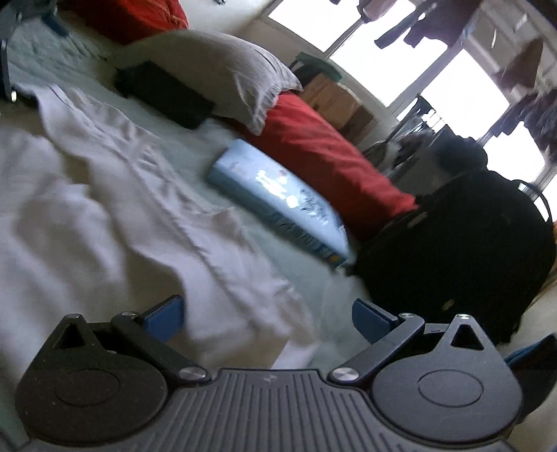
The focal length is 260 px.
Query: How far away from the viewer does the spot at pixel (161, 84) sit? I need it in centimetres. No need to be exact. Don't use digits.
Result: forty-one centimetres
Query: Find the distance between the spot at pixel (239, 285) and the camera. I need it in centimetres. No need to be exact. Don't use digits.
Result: twenty-three centimetres
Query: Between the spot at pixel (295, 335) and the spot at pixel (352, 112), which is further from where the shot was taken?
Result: the spot at pixel (352, 112)
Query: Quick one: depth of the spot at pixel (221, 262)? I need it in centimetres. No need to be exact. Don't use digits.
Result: twenty-four centimetres
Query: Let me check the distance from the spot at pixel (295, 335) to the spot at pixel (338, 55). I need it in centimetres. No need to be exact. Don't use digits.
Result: two hundred forty-six centimetres
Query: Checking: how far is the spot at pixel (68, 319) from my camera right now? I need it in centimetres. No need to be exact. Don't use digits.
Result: seven centimetres
